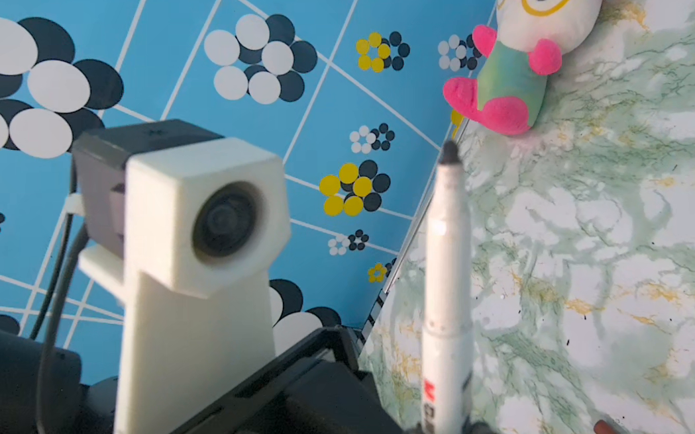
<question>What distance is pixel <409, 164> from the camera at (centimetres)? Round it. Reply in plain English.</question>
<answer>Maybe 64 cm.</answer>
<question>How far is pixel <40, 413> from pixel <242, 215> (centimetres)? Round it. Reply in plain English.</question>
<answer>Roughly 10 cm in a straight line.</answer>
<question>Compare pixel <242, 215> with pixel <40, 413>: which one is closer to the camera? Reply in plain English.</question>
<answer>pixel <242, 215></answer>
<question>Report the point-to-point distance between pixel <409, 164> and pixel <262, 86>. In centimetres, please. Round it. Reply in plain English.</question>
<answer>It comes to 22 cm.</answer>
